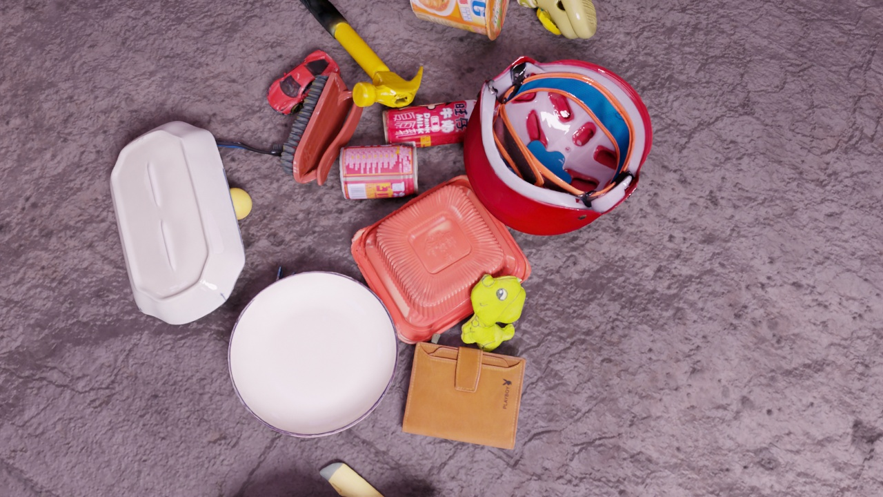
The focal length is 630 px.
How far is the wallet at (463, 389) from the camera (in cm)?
73.5
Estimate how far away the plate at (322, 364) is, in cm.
73.5
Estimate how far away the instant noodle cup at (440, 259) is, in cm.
76.1
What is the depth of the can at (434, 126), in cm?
82.2
